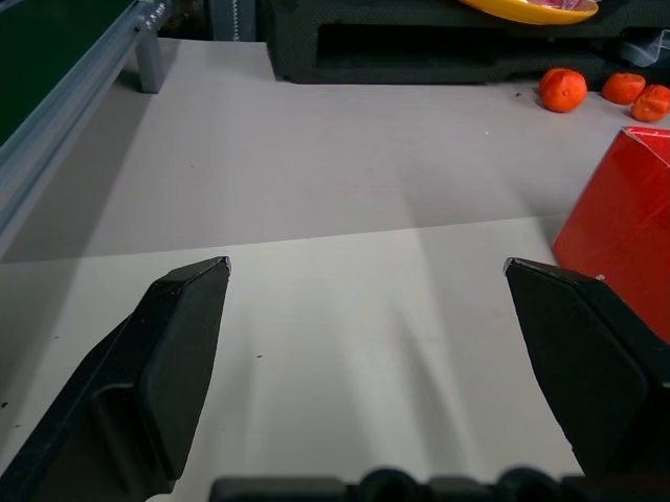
Relative to the camera, the surface at (624, 260) sits at a depth of 19.6 centimeters.
The depth of the surface at (357, 349) is 17.8 centimeters.
The surface at (361, 260) has a depth from the camera of 22.2 centimeters.
Comparing the surface at (424, 246) and the surface at (362, 407), the more distant object is the surface at (424, 246).
